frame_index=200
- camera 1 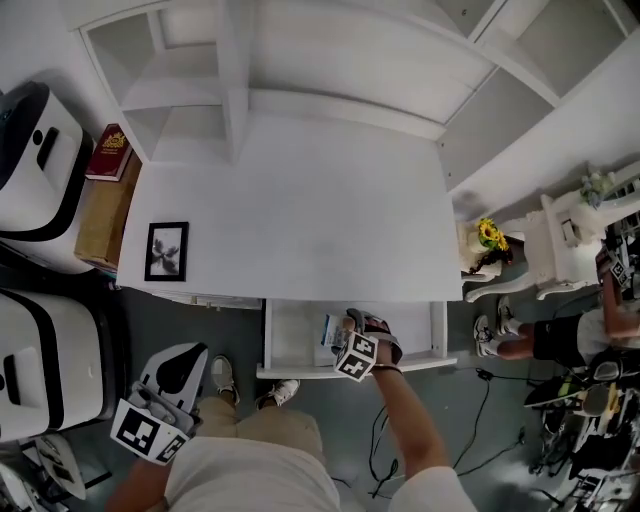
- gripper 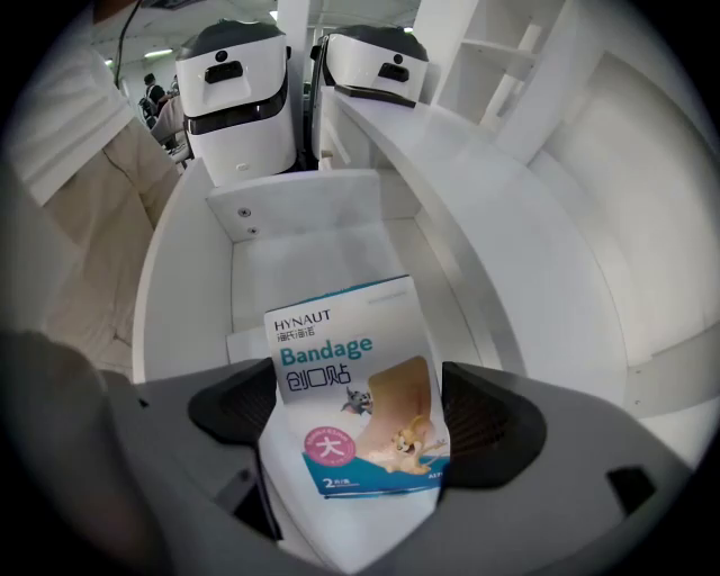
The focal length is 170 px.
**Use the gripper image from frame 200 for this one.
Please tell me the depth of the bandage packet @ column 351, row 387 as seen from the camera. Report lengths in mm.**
70 mm

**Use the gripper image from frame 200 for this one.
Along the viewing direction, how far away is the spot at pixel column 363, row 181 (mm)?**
183 mm

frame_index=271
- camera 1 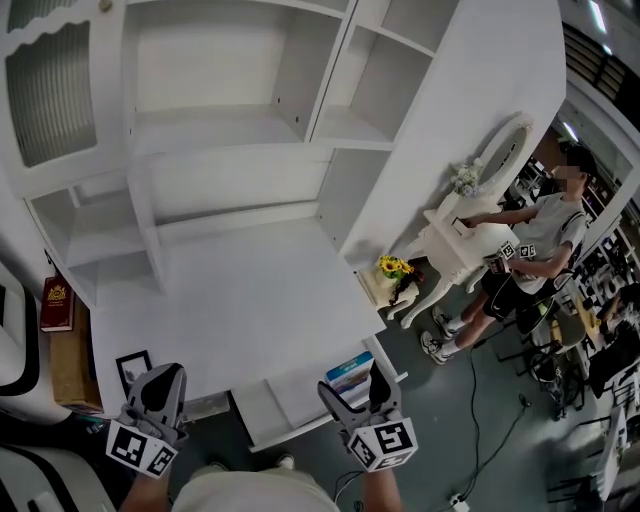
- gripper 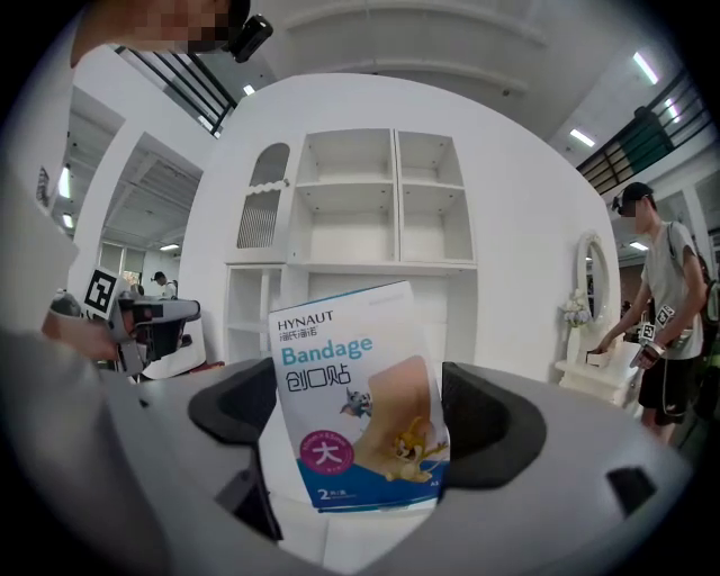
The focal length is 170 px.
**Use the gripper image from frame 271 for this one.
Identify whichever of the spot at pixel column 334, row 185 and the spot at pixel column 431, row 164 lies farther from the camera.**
The spot at pixel column 431, row 164

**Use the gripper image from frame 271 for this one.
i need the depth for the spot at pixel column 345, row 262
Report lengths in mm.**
575 mm

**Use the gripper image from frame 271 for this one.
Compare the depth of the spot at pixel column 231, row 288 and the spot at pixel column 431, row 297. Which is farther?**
The spot at pixel column 431, row 297

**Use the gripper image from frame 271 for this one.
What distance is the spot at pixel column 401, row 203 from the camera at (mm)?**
579 mm

